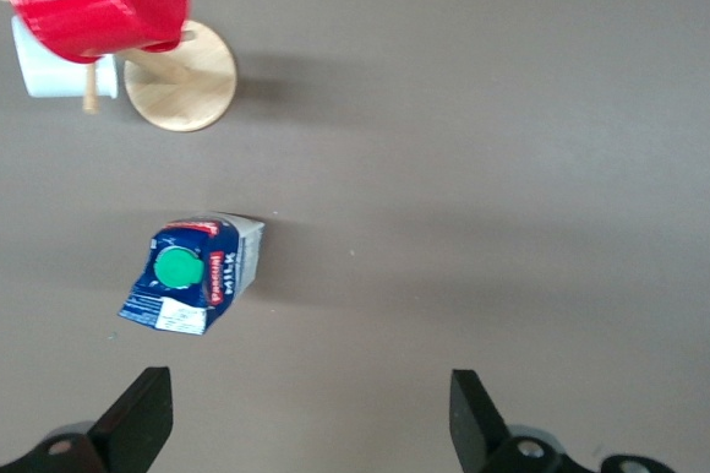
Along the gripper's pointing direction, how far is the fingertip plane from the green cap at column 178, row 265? approx. 21 cm
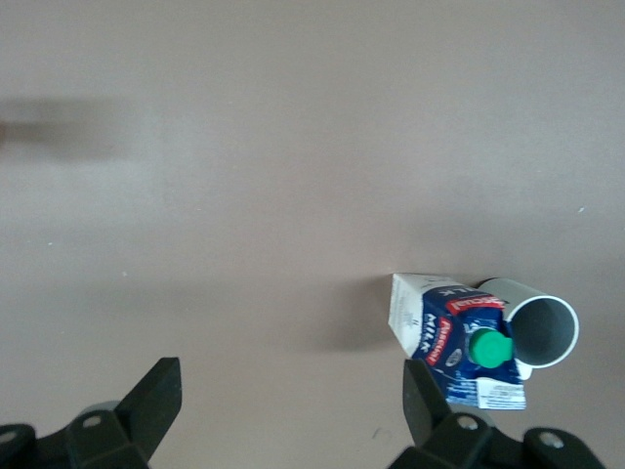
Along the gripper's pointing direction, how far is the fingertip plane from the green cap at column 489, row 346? approx. 14 cm
